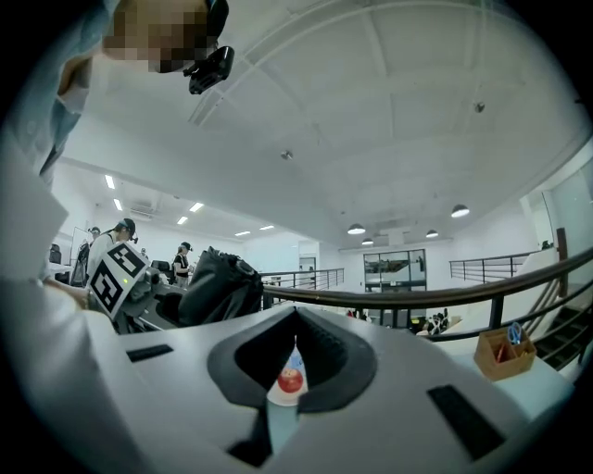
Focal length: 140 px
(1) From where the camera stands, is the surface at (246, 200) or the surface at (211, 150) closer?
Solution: Closer: the surface at (211, 150)
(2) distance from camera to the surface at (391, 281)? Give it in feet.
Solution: That's 20.7 ft.
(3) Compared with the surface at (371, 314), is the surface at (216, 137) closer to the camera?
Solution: yes
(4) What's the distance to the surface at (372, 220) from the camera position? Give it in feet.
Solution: It's 19.5 ft away.
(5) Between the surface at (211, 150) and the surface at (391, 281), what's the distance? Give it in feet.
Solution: Roughly 28.2 ft in a straight line.
